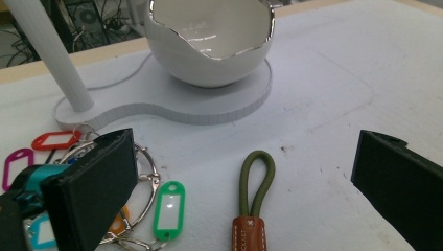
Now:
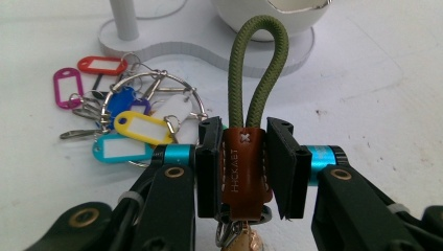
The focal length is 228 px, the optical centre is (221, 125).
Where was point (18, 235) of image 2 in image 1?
out of view
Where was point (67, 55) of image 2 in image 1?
[24, 136]
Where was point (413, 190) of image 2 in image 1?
hidden
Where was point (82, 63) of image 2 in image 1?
[36, 141]
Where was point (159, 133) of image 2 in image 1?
hidden
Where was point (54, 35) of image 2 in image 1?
[15, 118]
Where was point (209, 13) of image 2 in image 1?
[164, 70]
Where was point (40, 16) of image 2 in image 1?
[4, 103]
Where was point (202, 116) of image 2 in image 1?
[153, 176]
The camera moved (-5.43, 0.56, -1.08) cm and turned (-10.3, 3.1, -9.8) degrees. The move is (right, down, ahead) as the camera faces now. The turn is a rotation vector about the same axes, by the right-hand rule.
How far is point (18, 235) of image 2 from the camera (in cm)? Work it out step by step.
In image 1: out of view, so can't triangulate
Depth by eye ≈ 14.2 cm
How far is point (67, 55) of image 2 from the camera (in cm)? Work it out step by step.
In image 1: (24, 136)
Lens distortion: small
Corrected for the turn = (24, 136) rotated by (10.3, -3.1, 9.8) degrees = (1, 57)
Parallax in x = 1 − 67 = -66 px
Pixels from centre = 1 − 221 = -220 px
Depth = (focal length × move right − pixels from centre × move ahead) ÷ parallax = (228 × (-5.43) − (-220) × (-1.08)) ÷ (-66) = (-1238.04 − 237.6) ÷ (-66) = -1475.64 ÷ (-66) = 22.4 cm
